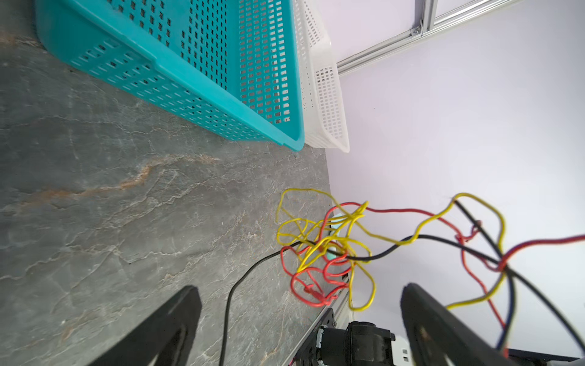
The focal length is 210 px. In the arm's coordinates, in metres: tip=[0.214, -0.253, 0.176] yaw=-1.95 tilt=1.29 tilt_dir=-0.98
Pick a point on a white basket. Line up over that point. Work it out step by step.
White basket: pixel (315, 98)
Spot straight below the gripper: (107, 296)
Offset right in the picture ~ 0.173 m
Offset up in the picture ~ 0.299 m
Picture right, in the arm's axes = (cos(yaw), sin(yaw)) = (cos(-1.95), sin(-1.95)) = (-0.370, -0.929)
Picture up, in the arm's axes = (-sin(yaw), cos(yaw)) = (0.929, -0.370)
Move = offset right * picture right + offset up * picture up = 0.173 * (-0.370, -0.929) + 0.299 * (0.929, -0.370) = (0.214, -0.271) m
New position = tip + move = (0.214, -0.253) + (0.214, -0.271) = (0.428, -0.524) m
Length of the move = sqrt(0.214**2 + (-0.271)**2) = 0.345 m
Lined up before moving (within 0.02 m)? 0.345 >= 0.02, so no
